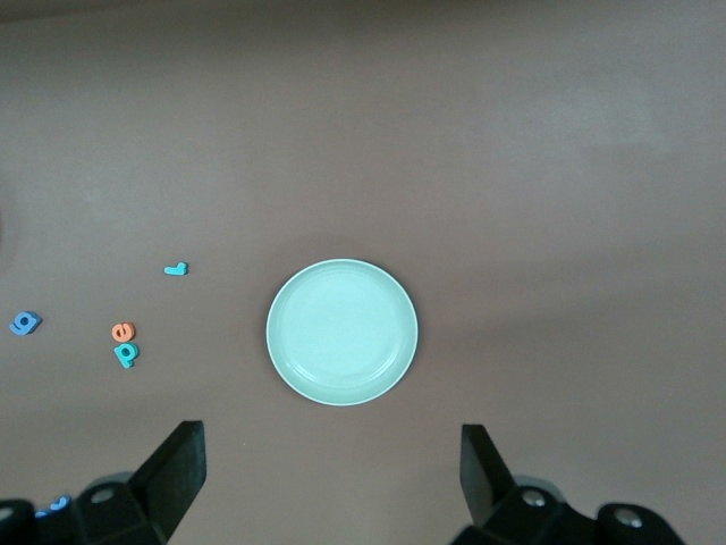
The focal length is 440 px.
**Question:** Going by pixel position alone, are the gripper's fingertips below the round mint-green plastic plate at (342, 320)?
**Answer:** Yes.

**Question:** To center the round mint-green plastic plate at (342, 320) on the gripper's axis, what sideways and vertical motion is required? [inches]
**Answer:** Left: 0.7 in / down: 2.1 in.

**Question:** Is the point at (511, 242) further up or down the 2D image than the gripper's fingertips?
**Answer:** Up.

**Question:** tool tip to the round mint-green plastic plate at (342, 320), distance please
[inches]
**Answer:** 17.0 in.

